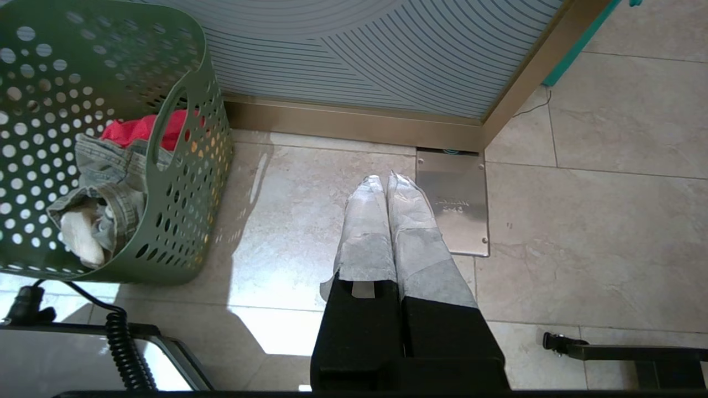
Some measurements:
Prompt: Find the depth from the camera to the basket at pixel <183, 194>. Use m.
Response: 0.491

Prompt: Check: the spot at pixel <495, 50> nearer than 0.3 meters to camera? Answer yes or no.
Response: no

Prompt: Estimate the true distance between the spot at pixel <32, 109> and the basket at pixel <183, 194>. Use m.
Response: 0.280

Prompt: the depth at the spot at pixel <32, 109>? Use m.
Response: 0.528

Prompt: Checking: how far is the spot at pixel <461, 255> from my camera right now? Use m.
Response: 0.724

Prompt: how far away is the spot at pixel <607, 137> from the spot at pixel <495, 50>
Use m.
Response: 0.513

